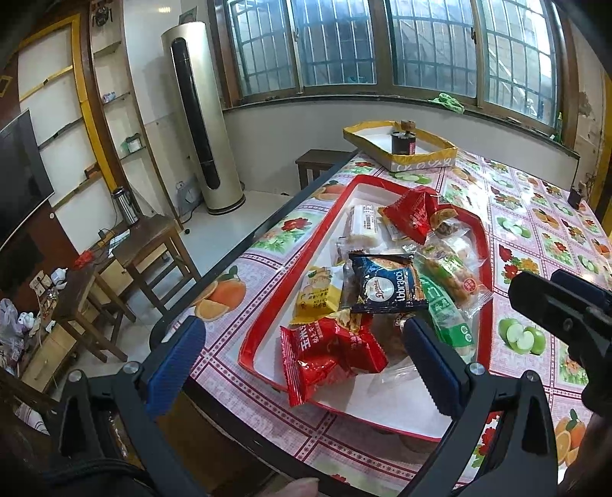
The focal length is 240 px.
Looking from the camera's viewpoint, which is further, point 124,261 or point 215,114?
point 215,114

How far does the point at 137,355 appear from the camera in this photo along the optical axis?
98.8 centimetres

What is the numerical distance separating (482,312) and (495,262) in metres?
0.134

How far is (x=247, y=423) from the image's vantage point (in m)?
0.160

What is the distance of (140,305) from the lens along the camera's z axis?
49.81 inches

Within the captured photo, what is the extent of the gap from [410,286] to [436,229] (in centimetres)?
12.6

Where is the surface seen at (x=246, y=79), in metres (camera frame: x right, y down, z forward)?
(-0.510, -1.547, 1.651)

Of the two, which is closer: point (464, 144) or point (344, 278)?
point (344, 278)

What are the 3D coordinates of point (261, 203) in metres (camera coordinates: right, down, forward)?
(-0.364, -0.420, 1.996)

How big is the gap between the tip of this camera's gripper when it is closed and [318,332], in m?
0.032

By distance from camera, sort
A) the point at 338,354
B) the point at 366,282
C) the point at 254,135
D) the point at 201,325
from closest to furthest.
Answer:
1. the point at 201,325
2. the point at 338,354
3. the point at 366,282
4. the point at 254,135

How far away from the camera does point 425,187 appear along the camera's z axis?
24.1 cm

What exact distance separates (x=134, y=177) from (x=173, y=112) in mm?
696

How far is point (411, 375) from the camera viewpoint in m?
0.169

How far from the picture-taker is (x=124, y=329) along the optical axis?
1115 millimetres

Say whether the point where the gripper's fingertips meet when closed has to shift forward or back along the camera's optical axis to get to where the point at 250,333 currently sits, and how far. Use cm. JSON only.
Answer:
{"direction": "forward", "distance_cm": 4.9}

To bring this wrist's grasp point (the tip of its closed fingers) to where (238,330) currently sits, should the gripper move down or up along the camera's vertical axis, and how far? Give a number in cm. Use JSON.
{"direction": "down", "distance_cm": 4.0}

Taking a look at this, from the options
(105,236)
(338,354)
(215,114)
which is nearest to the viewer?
(338,354)

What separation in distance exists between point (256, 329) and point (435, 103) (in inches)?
56.81

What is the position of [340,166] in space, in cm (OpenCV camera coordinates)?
(9.1, -21.2, 54.7)

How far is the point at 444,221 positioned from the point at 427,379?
237 mm

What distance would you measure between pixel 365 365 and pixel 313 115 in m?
1.638

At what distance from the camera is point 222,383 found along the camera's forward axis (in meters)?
0.178

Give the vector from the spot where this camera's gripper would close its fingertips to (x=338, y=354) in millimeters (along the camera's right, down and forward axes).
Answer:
(25, 36, 21)

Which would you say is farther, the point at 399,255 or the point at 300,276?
the point at 300,276

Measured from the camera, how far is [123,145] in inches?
48.94

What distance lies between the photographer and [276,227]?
332mm
